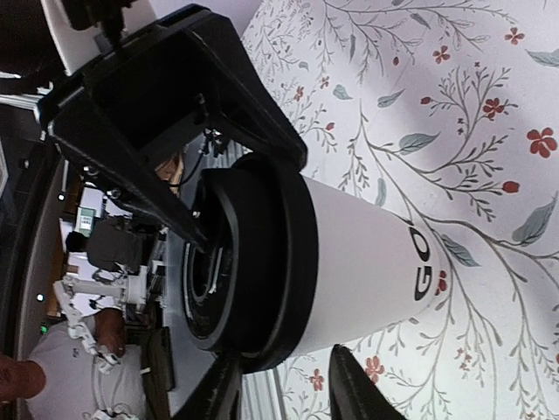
Seen from the camera, the round black plastic lid at pixel column 249, row 263 lies at a depth of 8.8 centimetres.
The surface at column 355, row 317 has a depth from the camera of 10.6 centimetres.
The segment joining the round black plastic lid at pixel column 249, row 263 and the surface at column 77, row 154 has a length of 7.8 centimetres.
In this image, the depth of the surface at column 450, row 372 is roughly 12.7 centimetres.
